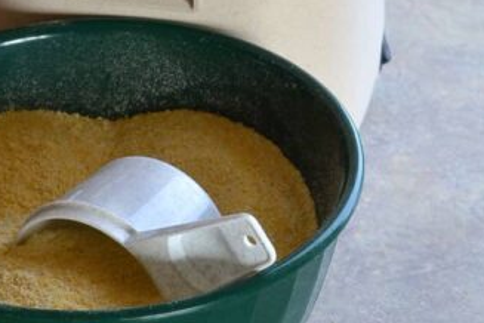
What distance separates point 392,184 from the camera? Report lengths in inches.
41.2 inches.
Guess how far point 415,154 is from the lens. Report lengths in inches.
42.0 inches.
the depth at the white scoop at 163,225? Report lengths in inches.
34.9 inches.
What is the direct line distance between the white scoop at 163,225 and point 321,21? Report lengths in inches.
5.3 inches.
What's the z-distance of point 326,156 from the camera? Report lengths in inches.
36.4 inches.
